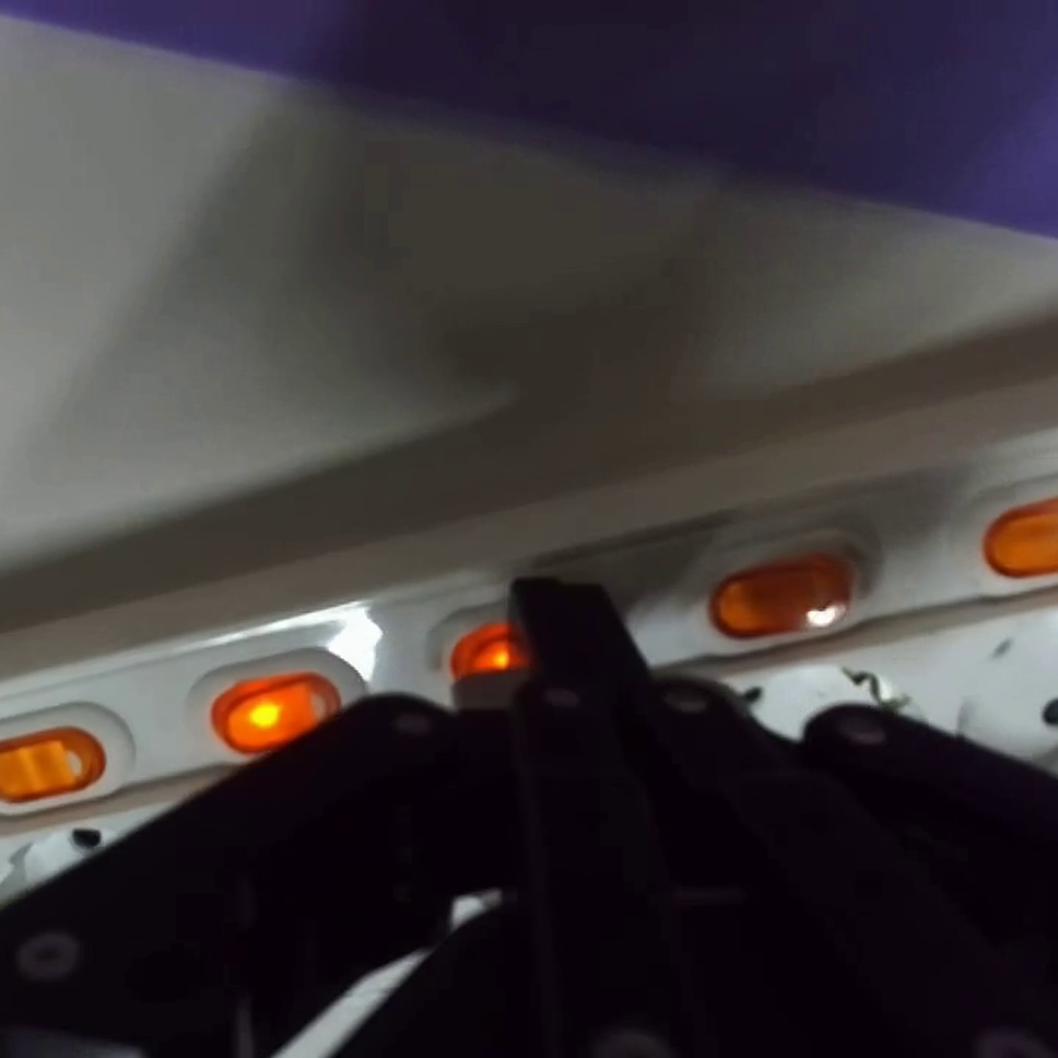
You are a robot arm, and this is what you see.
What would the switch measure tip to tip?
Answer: 23 mm.
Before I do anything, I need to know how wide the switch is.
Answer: 12 mm.
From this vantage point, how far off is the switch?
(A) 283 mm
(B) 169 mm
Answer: B
